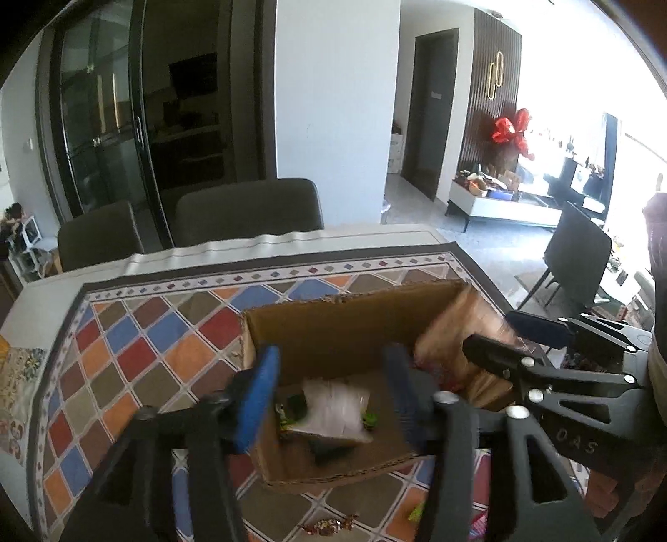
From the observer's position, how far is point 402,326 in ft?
0.897

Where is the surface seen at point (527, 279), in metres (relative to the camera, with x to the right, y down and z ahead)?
(1.659, -0.030, 1.696)

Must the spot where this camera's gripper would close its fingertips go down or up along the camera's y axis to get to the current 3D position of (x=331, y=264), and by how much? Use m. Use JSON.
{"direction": "up", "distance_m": 0.072}

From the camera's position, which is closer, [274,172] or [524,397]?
[524,397]

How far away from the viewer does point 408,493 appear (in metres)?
0.207

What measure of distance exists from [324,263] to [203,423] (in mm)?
465

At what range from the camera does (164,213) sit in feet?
4.244

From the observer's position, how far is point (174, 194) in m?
2.696

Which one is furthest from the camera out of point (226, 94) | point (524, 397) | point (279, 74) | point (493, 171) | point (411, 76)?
point (411, 76)

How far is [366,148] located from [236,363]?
1.244 m

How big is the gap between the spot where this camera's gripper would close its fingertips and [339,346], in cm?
14.4

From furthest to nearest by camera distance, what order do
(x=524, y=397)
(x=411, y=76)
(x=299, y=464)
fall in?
(x=411, y=76), (x=299, y=464), (x=524, y=397)

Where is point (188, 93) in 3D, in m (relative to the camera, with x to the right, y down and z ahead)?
(-1.737, -2.330, 2.123)

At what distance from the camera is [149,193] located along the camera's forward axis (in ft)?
3.791

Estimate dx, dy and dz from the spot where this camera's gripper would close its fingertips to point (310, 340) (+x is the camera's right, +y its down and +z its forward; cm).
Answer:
(-1.9, 2.2, 12.0)

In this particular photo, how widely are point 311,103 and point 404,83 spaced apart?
265.1 centimetres

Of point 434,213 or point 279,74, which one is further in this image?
point 434,213

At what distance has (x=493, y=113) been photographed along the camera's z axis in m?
1.703

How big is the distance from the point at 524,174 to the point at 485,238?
3.504ft

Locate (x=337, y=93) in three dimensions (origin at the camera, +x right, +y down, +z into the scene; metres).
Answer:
(0.034, -0.908, 0.981)

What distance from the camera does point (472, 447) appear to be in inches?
2.00

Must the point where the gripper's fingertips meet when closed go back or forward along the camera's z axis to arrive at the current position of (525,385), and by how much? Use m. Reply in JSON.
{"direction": "back", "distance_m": 0.052}

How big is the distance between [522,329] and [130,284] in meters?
0.654

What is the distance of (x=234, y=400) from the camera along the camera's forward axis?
7.4 cm

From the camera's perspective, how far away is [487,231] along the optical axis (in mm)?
2247

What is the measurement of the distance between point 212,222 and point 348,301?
487mm

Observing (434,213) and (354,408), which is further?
(434,213)
